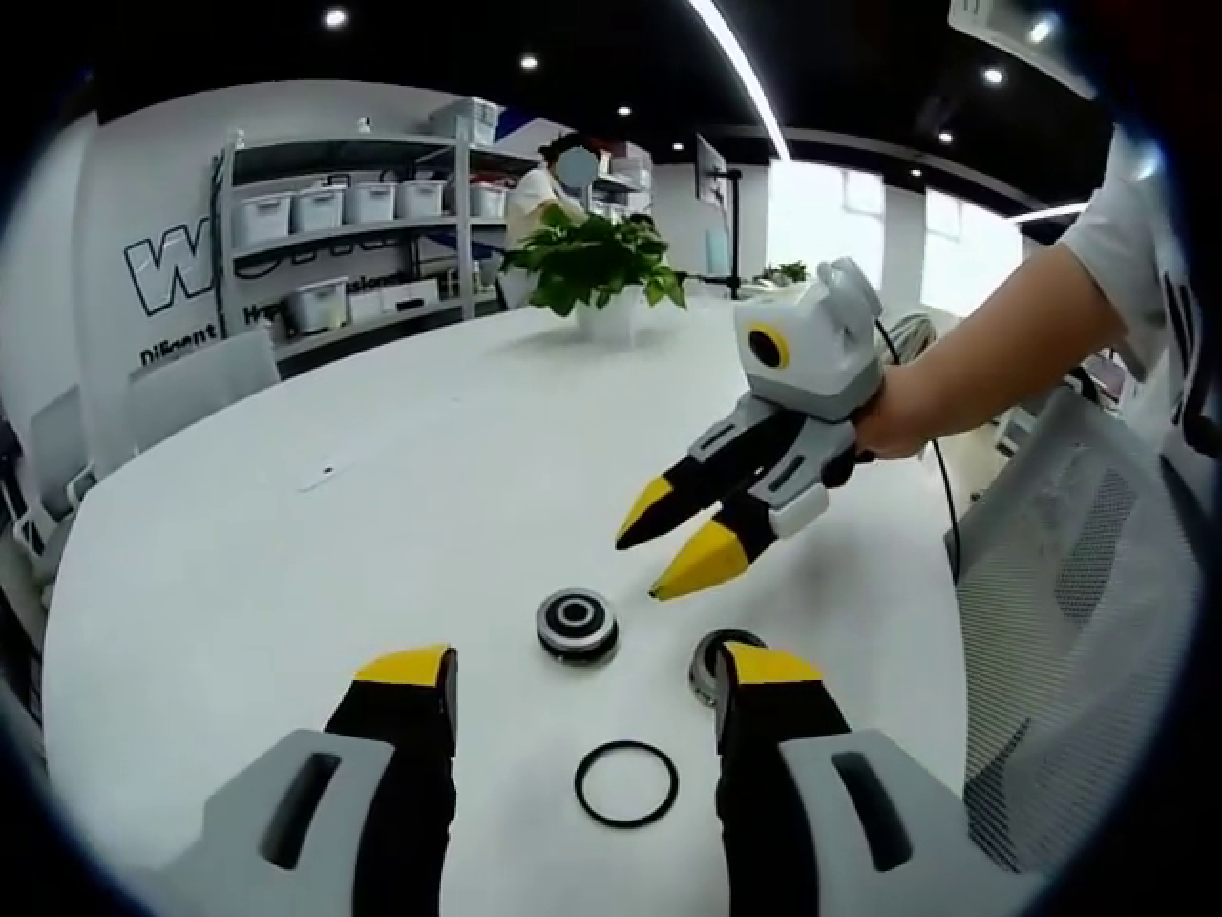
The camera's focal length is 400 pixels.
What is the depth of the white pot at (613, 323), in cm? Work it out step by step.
Actual size ≈ 12.3 cm
Opposite edges: (577, 316), (634, 316)
Size in the image = 634 - 577 = 57 px
Distance = focal length · actual size / size in the image = 400 · 12.3 / 57 = 86.3 cm
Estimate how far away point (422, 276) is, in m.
2.534
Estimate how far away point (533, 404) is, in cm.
52.1
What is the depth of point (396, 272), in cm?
242.1
